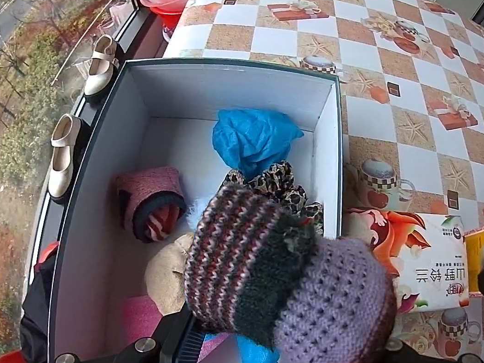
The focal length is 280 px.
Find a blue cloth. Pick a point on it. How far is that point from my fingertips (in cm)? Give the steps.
Where the fingertips would meet: at (267, 292), depth ≈ 13.1 cm
Blue cloth: at (250, 138), depth ≈ 25.3 cm
Ahead = object depth - fingertip depth = 25.3 - 13.1 = 12.2 cm
Right of the fingertips ≈ -1.6 cm
Down from the fingertips ≈ -10.9 cm
Total distance = √(ahead² + right² + down²) = √(12.2² + (-1.6)² + (-10.9)²) = 16.4 cm
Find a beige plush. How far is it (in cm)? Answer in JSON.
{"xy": [163, 275], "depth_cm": 22.3}
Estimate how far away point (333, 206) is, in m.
0.206
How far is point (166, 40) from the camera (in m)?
0.900
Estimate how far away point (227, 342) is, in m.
0.249
